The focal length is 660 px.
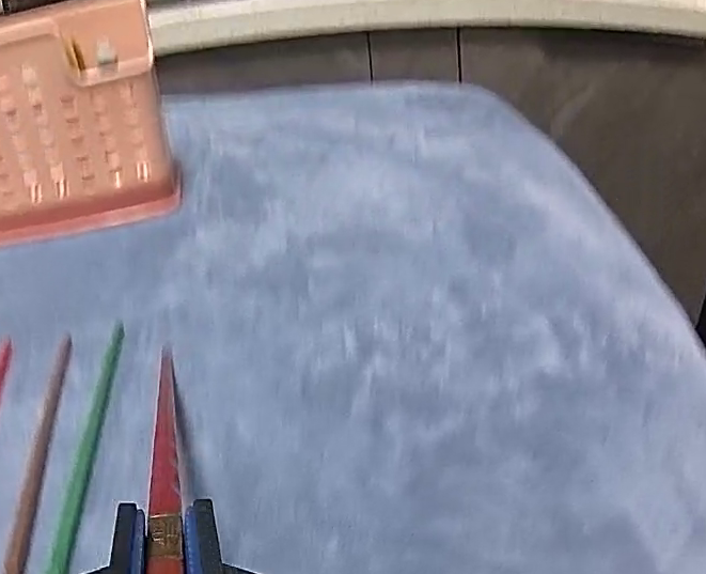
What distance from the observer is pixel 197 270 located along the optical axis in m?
0.374

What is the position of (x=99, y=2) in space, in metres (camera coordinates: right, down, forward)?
(-0.162, -0.202, 0.407)

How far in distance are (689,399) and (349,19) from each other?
64.1cm

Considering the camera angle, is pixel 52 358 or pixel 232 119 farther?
pixel 232 119

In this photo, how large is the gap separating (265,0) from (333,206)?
0.486 metres

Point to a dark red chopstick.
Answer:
[167,436]

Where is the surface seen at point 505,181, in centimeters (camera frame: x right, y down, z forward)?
(11.1, -7.5, 46.0)

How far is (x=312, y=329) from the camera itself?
33.0cm

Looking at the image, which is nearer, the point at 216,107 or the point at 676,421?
the point at 676,421

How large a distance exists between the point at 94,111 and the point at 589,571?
0.370 metres

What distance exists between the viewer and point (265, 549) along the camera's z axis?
0.224 metres

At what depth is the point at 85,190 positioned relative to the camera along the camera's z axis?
0.416m

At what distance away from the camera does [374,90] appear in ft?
2.098

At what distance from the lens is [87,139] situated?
398 millimetres

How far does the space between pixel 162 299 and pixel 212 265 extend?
0.130 feet

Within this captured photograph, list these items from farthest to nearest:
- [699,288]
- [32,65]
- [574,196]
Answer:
[699,288] → [574,196] → [32,65]

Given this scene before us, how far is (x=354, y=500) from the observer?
244 mm

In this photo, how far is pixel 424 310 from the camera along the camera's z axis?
1.120ft
